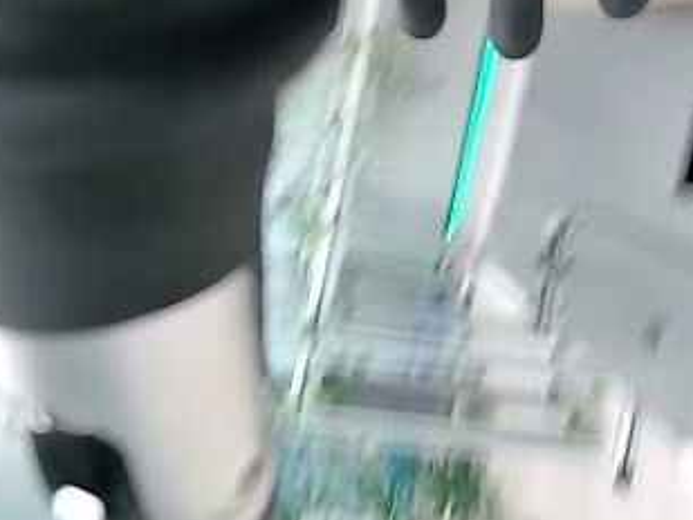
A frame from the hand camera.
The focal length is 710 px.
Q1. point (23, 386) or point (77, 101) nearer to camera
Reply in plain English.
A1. Point (77, 101) is the nearer one.

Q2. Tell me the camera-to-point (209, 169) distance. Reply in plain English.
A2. The depth is 0.073 metres.

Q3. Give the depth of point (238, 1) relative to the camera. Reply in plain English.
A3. 0.064 metres.

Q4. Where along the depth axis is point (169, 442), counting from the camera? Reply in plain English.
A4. It's about 0.096 metres away.

